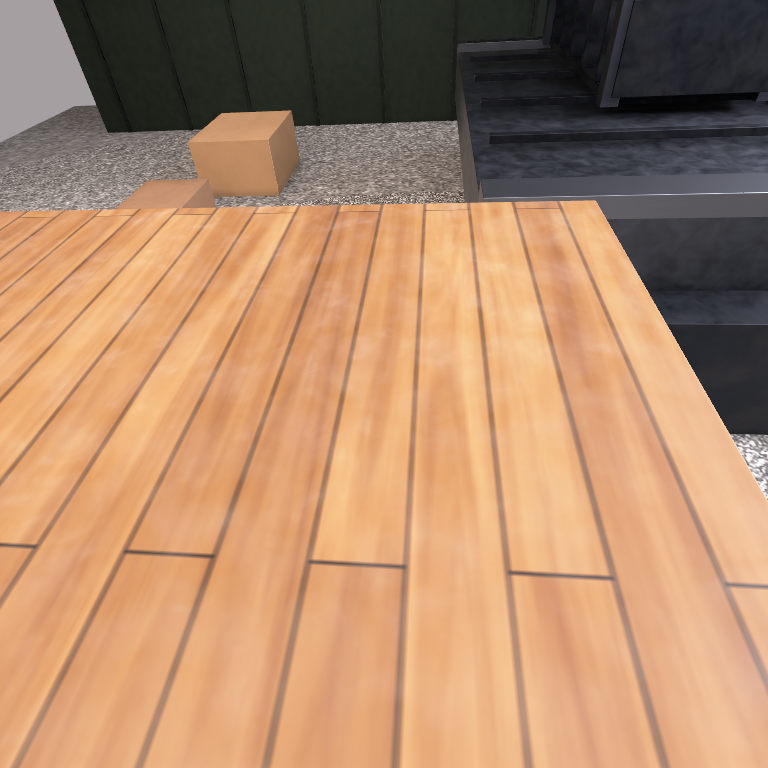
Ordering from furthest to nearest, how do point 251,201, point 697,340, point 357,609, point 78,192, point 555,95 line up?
point 78,192 → point 251,201 → point 555,95 → point 697,340 → point 357,609

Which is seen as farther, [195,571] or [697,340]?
[697,340]

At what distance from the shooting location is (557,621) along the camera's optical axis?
26.2 cm

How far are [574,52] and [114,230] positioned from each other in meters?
2.28

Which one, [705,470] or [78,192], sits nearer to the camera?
[705,470]

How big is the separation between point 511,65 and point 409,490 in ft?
8.95

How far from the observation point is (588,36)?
189.4cm

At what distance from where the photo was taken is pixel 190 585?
0.944ft

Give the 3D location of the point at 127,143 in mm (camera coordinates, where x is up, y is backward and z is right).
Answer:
(1958, -3913, -2088)

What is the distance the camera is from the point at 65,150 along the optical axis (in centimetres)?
386.5

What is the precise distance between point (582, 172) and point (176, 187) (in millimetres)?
2189

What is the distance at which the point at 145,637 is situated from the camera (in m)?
0.27

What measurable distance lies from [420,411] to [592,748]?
227 mm

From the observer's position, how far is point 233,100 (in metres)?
3.92

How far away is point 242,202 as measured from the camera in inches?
113.99

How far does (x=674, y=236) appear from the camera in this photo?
3.880ft

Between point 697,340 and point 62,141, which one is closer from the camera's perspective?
point 697,340

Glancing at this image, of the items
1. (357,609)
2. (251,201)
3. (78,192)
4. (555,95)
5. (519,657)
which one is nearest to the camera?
(519,657)

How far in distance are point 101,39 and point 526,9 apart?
3.19m

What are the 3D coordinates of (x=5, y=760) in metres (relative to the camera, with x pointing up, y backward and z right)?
(-0.180, -0.230, -0.181)

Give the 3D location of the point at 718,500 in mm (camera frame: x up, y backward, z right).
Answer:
(-75, -310, 216)

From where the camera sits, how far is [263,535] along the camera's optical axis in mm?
309

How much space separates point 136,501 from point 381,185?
9.674 feet
